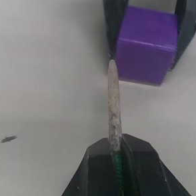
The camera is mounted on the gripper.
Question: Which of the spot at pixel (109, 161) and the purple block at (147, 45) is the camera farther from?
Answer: the purple block at (147, 45)

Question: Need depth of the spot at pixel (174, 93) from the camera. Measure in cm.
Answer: approx. 15.2 centimetres

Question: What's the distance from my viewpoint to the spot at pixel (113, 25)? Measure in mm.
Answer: approx. 144 millimetres

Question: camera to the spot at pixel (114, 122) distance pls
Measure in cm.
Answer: approx. 9.6 centimetres

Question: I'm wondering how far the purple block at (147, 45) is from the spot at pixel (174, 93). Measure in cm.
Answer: approx. 3.4 centimetres

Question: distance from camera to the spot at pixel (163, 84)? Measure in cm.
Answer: approx. 15.6 centimetres

